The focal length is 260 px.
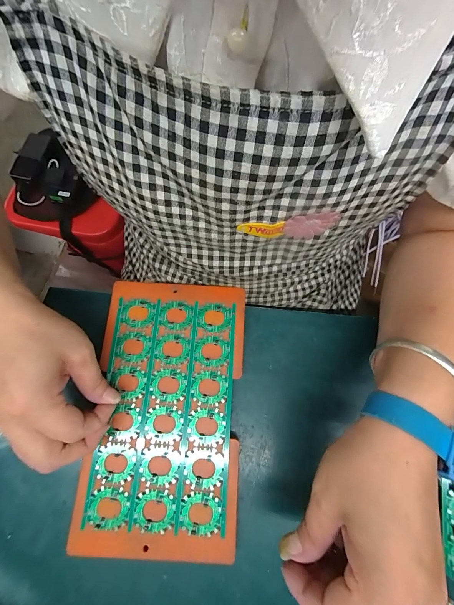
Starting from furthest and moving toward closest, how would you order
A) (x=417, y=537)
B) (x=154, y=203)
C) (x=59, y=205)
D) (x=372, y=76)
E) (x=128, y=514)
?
(x=59, y=205) > (x=128, y=514) > (x=154, y=203) > (x=417, y=537) > (x=372, y=76)

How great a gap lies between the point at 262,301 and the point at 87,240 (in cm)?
51.8

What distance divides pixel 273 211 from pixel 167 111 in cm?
8.5

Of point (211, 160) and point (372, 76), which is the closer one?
point (372, 76)

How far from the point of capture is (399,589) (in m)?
0.13

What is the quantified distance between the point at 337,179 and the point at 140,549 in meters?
0.32

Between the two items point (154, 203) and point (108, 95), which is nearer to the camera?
point (108, 95)

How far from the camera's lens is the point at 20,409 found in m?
0.17

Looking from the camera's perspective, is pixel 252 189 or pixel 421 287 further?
pixel 421 287

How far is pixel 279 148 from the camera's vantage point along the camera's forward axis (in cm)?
13.3

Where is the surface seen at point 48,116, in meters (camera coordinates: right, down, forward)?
(-0.121, -0.125, 0.177)

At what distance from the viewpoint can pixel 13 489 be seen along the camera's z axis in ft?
0.79

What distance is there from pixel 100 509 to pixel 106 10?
0.33m

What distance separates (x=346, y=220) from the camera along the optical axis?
195mm

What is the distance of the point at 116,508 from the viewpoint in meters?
0.22

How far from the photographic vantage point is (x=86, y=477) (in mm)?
231

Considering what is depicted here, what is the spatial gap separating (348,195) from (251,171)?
0.07 meters

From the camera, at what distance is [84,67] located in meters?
0.14

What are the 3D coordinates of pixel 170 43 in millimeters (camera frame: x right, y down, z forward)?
(-27, -123, 125)

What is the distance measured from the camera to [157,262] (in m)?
0.33

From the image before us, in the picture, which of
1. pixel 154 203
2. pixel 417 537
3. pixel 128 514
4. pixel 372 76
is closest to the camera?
pixel 372 76

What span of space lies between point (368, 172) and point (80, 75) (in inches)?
6.77

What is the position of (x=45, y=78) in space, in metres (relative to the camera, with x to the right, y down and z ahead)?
(-0.106, -0.131, 0.154)
